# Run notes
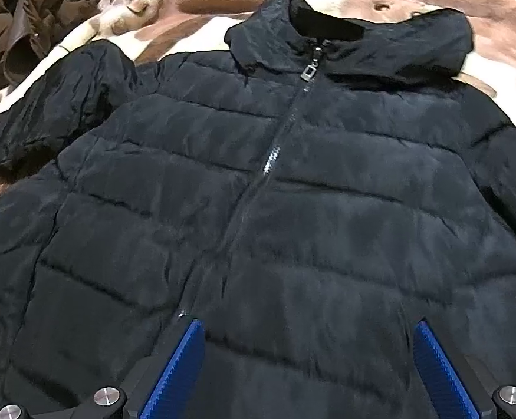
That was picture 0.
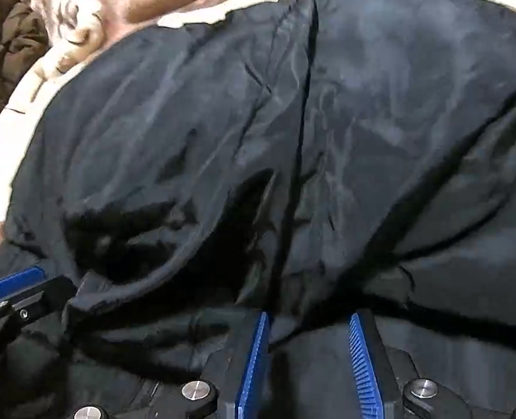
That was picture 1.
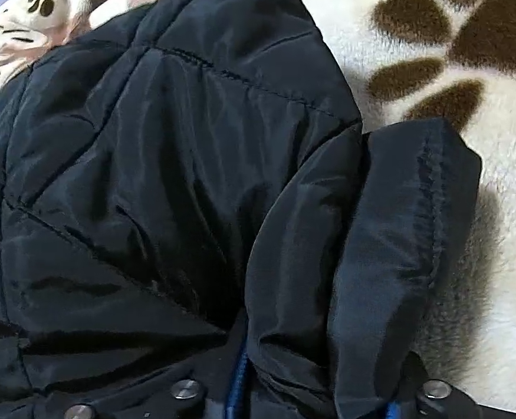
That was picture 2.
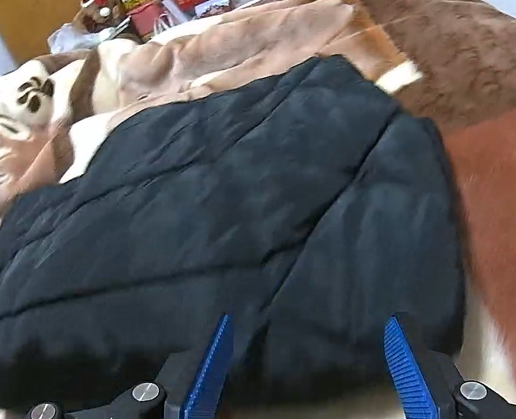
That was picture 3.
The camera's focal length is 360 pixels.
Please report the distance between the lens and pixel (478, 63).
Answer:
around 0.334 m
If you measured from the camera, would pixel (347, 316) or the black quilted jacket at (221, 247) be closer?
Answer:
pixel (347, 316)
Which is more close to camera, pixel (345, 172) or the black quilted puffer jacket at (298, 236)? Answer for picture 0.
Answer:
the black quilted puffer jacket at (298, 236)
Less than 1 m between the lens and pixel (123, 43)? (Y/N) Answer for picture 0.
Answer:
Y
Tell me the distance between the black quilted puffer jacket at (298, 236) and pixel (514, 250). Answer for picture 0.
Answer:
around 0.173 m
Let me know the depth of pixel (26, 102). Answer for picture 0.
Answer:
around 0.414 m
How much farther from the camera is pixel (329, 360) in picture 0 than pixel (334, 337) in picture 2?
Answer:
0.103 m
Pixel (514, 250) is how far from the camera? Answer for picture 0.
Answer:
around 0.229 m
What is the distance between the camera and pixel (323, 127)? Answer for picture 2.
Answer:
around 0.109 m
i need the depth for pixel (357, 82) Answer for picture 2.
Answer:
around 0.171 m
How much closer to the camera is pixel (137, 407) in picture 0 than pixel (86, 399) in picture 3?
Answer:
0.133 m
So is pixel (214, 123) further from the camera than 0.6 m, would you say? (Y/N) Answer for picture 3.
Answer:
N
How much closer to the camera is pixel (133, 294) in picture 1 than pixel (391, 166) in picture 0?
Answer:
0.166 m
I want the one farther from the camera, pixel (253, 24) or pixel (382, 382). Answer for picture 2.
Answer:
pixel (253, 24)
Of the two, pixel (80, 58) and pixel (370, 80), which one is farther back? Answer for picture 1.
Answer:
pixel (80, 58)
